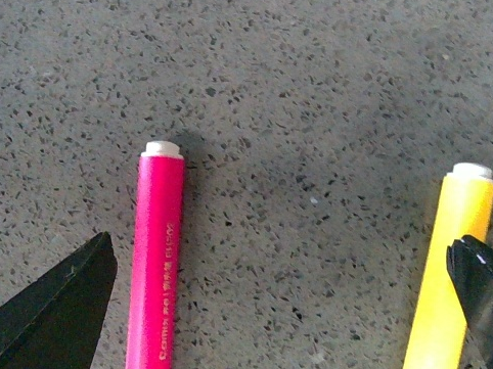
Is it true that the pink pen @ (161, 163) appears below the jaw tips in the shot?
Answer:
No.
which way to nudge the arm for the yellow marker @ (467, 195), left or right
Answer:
right
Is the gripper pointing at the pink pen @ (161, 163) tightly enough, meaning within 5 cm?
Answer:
Yes.
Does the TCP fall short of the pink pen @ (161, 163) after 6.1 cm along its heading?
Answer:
No.
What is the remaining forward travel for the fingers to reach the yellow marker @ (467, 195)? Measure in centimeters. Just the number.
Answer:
2.9
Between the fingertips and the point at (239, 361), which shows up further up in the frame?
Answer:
The fingertips.
